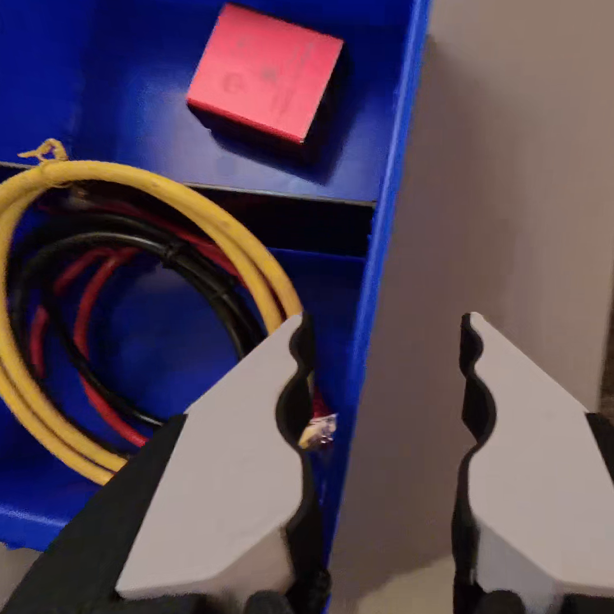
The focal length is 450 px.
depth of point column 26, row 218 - 25cm
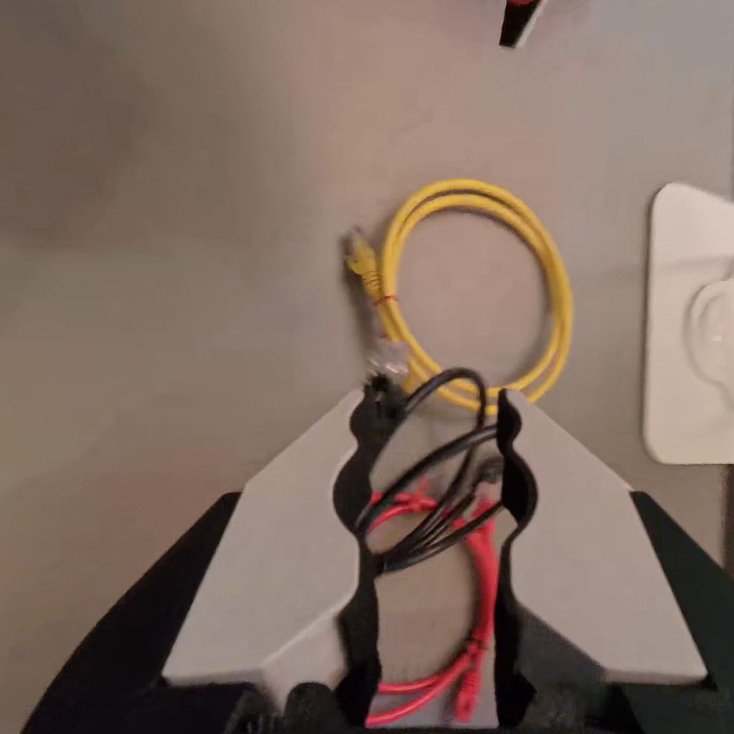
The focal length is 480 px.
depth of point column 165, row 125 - 27cm
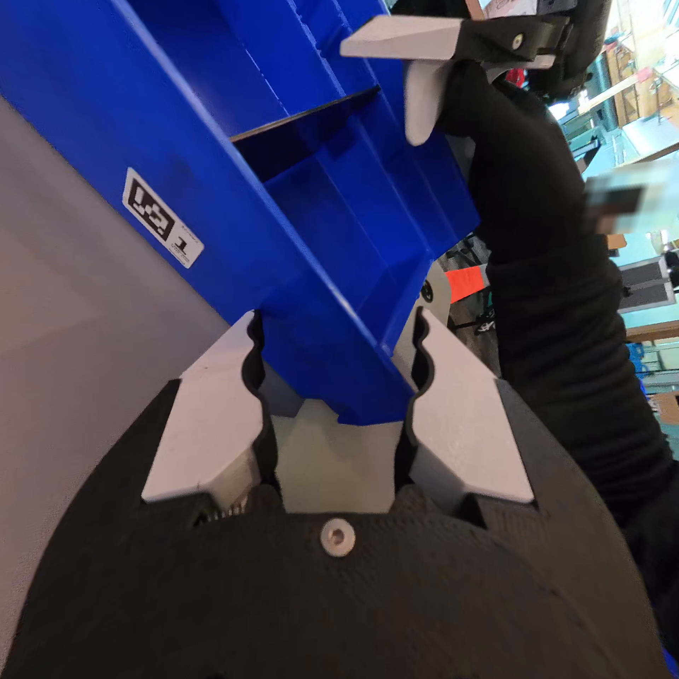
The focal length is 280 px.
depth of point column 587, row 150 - 311cm
